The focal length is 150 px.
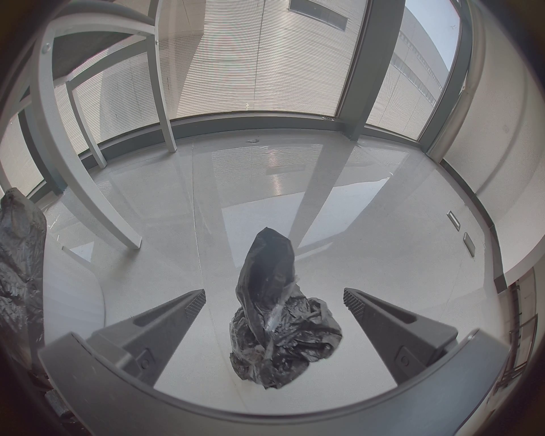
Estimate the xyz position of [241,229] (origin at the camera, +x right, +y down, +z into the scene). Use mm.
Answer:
(-61, 23, 290)

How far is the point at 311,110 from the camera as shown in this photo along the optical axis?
2.121 feet

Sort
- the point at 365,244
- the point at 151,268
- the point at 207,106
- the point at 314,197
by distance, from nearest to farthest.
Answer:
the point at 151,268, the point at 365,244, the point at 314,197, the point at 207,106

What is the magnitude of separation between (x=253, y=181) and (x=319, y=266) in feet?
0.85

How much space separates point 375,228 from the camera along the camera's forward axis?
0.33 meters

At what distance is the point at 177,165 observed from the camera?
392 mm

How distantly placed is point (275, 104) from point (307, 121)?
0.17 meters

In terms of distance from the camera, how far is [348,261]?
26.8 centimetres

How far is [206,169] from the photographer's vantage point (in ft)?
1.28

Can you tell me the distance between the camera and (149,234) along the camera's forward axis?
0.840ft

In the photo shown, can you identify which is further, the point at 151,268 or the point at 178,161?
the point at 178,161

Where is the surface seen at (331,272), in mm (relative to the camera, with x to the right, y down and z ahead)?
(111, 101, 252)

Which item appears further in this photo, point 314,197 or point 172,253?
point 314,197

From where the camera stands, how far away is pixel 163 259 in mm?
231

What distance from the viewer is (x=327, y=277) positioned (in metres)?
0.24

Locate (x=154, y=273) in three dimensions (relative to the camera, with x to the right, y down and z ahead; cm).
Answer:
(-21.3, 10.1, 21.3)

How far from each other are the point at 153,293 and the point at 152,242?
106mm

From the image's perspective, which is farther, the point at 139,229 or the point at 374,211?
the point at 374,211

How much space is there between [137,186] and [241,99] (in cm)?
52.3

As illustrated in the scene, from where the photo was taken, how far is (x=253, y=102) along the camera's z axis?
1.771 feet

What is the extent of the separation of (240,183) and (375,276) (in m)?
0.38

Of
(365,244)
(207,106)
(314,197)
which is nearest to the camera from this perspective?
(365,244)

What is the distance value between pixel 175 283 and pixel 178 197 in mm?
208
